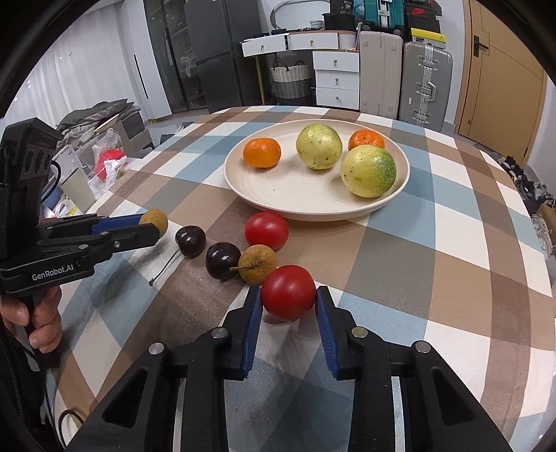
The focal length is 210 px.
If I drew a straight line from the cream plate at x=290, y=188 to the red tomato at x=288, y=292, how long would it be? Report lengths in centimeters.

14.8 cm

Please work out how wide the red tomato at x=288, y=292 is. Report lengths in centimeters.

3.2 cm

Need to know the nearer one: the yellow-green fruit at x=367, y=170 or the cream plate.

the yellow-green fruit

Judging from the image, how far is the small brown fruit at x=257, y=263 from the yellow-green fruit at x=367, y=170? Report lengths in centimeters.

12.5 cm

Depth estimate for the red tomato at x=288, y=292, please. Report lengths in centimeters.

11.2 cm

